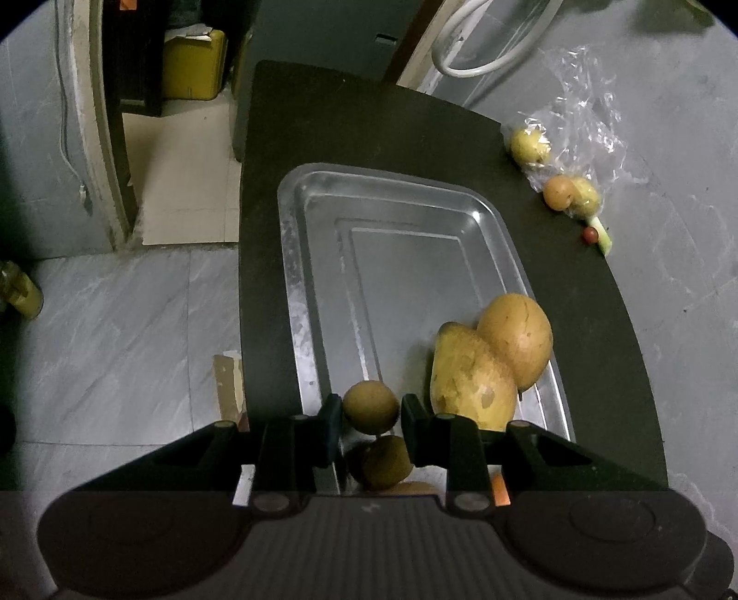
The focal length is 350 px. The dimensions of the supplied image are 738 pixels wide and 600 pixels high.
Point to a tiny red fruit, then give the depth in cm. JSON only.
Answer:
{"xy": [589, 234], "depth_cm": 39.7}

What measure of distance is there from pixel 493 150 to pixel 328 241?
1.006 ft

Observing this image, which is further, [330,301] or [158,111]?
[158,111]

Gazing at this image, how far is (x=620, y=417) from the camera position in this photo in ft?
0.979

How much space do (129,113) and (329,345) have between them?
166.6 cm

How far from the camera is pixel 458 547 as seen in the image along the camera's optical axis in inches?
1.77

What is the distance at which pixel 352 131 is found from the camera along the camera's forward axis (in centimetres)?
30.2

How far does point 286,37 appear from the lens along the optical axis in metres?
0.726

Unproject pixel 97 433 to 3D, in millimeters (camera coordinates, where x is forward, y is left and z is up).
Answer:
(656, 734, -301)

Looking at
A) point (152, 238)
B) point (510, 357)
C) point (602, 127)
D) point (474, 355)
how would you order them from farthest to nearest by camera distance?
point (152, 238)
point (602, 127)
point (510, 357)
point (474, 355)

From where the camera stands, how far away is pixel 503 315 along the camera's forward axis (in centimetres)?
21.7

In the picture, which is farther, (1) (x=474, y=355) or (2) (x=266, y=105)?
(2) (x=266, y=105)

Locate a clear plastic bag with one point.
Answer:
(586, 111)

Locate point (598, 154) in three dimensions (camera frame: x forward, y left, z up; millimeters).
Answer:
(344, -302, 221)

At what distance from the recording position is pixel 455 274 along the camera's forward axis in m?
0.271

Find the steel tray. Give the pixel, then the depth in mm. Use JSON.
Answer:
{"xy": [295, 259], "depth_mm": 203}

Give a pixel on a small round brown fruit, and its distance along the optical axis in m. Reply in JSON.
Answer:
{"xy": [370, 407], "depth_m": 0.160}

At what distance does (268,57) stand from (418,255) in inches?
38.41

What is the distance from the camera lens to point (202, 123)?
116.8cm

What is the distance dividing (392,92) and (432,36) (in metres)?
0.356

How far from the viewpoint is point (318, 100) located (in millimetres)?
306
